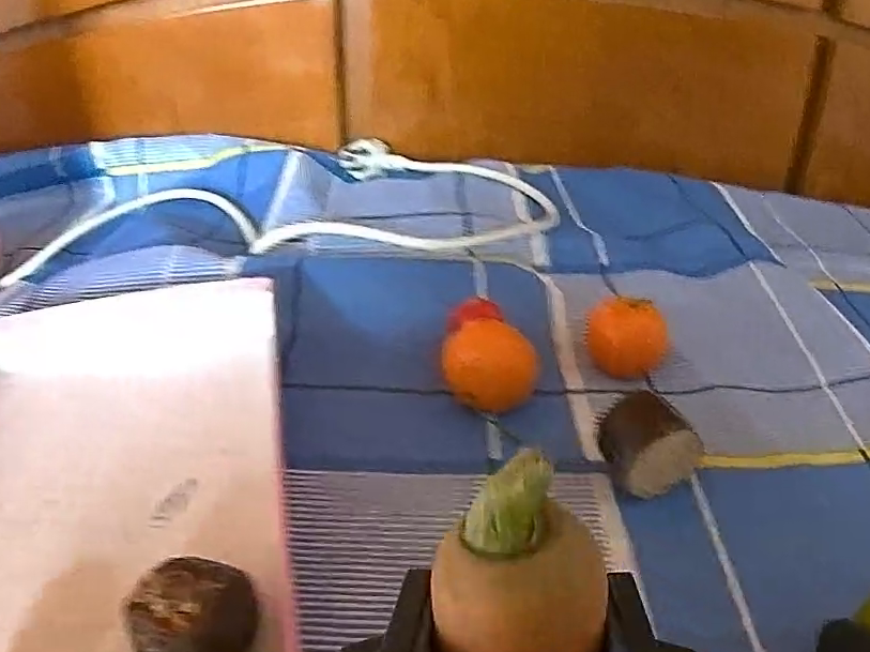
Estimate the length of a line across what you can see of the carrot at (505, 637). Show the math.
Physical size ≈ 2.7 cm
Edges: (440, 647), (605, 623)
Size in the image = √((605 − 440)² + (647 − 623)²) = 167 px
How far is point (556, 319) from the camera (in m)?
0.326
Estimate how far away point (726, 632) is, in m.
0.199
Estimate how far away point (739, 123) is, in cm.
48.6
